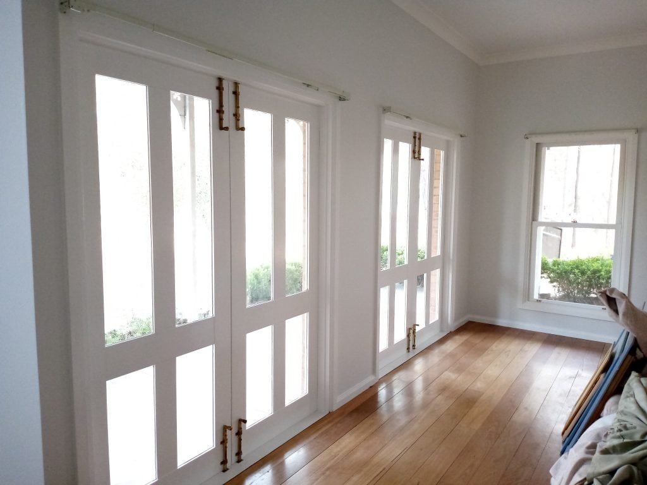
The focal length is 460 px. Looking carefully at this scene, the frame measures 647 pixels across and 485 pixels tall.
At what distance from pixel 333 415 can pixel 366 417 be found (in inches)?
8.2

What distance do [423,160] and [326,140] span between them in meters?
1.58

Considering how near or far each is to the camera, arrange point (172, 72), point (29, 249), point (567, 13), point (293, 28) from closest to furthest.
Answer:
point (29, 249) < point (172, 72) < point (293, 28) < point (567, 13)

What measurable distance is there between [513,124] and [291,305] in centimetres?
350

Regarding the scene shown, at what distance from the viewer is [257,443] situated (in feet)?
8.29

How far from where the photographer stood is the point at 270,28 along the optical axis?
2.31 metres

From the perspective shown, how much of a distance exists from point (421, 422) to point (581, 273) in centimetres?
281

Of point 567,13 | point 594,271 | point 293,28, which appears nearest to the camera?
point 293,28

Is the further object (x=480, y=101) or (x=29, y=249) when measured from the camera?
(x=480, y=101)

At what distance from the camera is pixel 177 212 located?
201 centimetres

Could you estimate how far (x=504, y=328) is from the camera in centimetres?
499

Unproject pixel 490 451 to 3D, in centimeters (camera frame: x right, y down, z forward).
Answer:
(94, 118, 257)

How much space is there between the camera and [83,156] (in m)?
1.63

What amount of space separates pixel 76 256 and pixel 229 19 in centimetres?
126

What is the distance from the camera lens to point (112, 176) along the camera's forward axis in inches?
69.3

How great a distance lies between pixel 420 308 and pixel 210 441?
2577 mm

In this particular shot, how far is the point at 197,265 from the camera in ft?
6.95

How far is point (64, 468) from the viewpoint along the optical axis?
5.26 feet

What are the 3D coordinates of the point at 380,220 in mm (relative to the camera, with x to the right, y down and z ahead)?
(416, -165, 3355)

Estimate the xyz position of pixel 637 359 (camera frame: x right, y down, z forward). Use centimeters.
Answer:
(157, 59, 229)

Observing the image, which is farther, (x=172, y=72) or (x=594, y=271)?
(x=594, y=271)

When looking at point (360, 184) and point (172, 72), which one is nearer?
point (172, 72)

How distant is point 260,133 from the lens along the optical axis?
7.85ft
